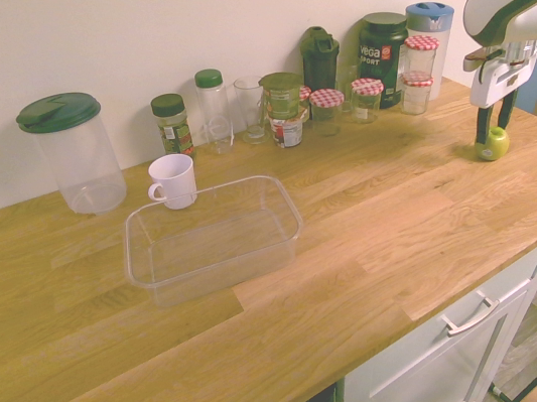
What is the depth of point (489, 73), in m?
0.705
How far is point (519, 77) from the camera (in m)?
0.786
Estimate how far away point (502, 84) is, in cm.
74.3
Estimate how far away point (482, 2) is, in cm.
59.4
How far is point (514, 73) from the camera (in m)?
0.764
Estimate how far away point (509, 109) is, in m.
0.839
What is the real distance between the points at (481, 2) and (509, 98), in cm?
30.2
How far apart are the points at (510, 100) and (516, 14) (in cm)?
31.0
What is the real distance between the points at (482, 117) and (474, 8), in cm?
24.6
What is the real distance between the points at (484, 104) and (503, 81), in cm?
6.4
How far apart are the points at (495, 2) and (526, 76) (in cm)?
30.0
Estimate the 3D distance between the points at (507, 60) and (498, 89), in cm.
5.2
